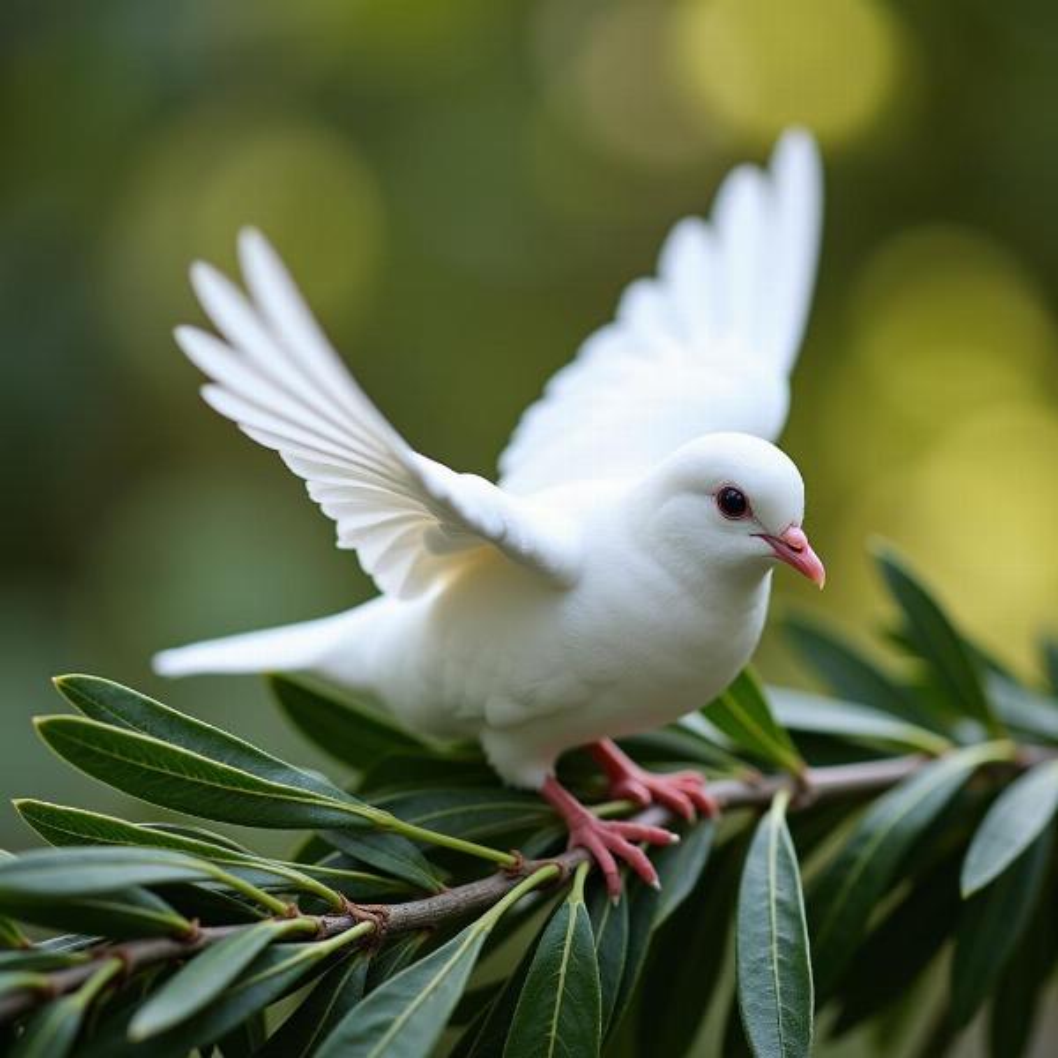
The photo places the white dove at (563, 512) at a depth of 29.9 inches.
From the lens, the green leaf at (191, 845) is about 24.4 inches away.
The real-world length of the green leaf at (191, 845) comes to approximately 4.4 inches.
